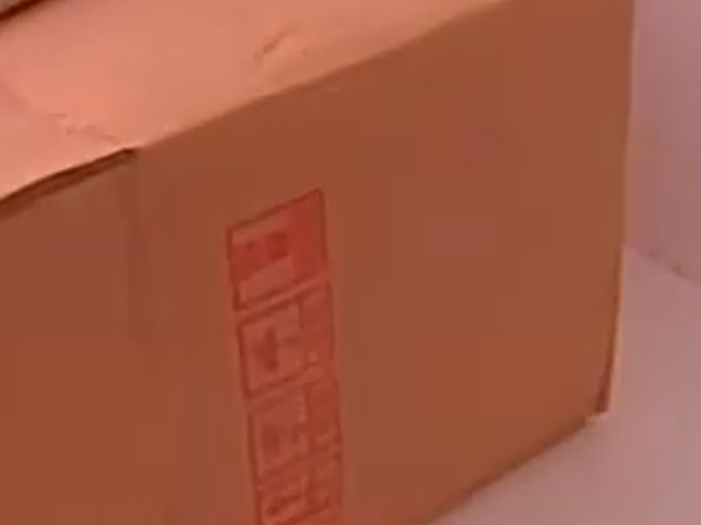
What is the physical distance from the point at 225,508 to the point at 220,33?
7.70 inches

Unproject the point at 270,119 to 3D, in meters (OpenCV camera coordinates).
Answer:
(-0.030, -0.053, 0.571)

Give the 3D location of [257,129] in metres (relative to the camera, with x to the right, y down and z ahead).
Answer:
(-0.034, -0.049, 0.569)

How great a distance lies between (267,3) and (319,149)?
0.066 metres

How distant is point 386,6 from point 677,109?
36.7 cm

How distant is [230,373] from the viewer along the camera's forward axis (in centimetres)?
61.1

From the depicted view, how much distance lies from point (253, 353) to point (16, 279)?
120 millimetres

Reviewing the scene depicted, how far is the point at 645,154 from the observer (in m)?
0.957

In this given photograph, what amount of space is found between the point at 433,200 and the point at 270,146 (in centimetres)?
9.1

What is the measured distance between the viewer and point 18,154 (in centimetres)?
54.0

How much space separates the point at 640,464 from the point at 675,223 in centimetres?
16.8

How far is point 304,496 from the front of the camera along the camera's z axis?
0.668 m

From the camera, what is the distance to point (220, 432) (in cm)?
62.2

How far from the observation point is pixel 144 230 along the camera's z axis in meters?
0.554

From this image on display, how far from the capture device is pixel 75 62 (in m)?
0.597

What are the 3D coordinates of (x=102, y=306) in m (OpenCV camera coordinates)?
(-0.089, 0.016, 0.555)

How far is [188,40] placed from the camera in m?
0.596

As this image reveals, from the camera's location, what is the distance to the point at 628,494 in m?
0.861
